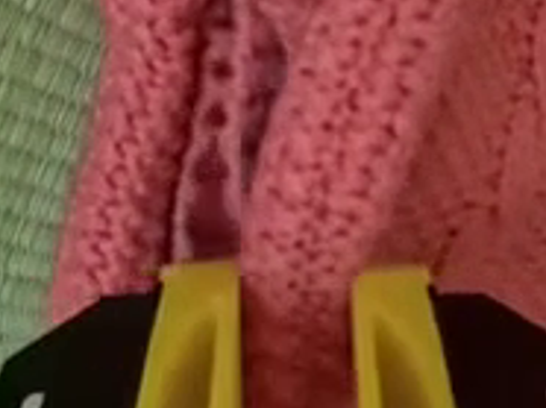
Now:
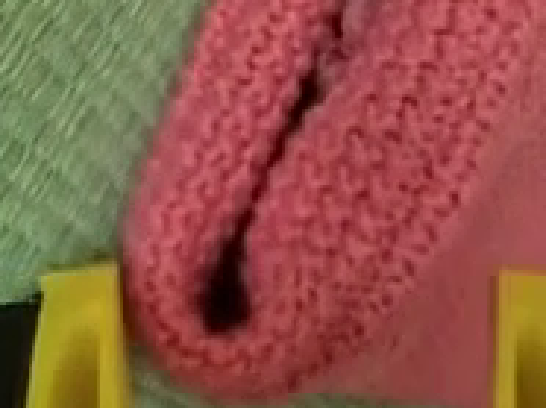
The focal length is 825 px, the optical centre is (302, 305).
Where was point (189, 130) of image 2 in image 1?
out of view
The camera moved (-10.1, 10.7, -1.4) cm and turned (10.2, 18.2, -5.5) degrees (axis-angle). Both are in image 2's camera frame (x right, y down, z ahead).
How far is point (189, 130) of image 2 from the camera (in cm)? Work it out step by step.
Same point in image 1: out of view, so can't triangulate
Depth by eye ≈ 15.6 cm
